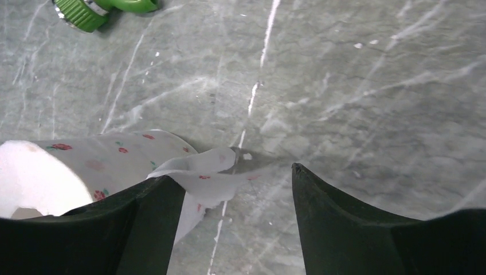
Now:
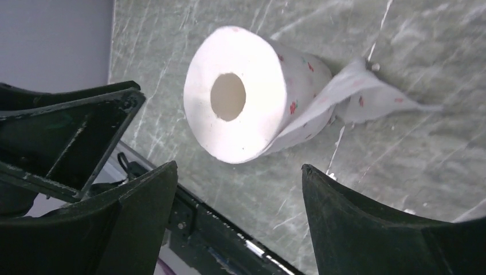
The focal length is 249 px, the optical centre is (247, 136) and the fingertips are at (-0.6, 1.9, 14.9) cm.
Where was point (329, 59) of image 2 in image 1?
[199, 143]
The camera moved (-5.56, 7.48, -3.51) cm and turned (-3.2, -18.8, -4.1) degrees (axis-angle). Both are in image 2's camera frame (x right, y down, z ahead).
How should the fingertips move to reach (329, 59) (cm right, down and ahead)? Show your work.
Match in image 1: (199, 143)
Lens distortion: small
Without the rotation = (199, 143) rotated by (3.2, 18.8, 4.1) degrees = (282, 128)
Disparity in y = 128 - 59 = 69 px
Pixels from centre = 128 - 136 = -8 px
Depth = (focal length * move down - pixels from centre * move ahead) / disparity = (249 * 7.48 - (-8) * (-3.51)) / 69 = (1862.52 - 28.08) / 69 = 1834.44 / 69 = 26.6 cm
Right of the camera = (x - centre x) * depth / focal length = (329 - 247) * 26.6 / 249 = 8.8 cm
Down from the camera = (y - centre y) * depth / focal length = (59 - 136) * 26.6 / 249 = -8.2 cm
Offset = (right, down, depth) - fingertips = (8.8, -8.2, 26.6) - (-0.6, 1.9, 14.9) = (9.4, -10.1, 11.7) cm
Between the fingers? no
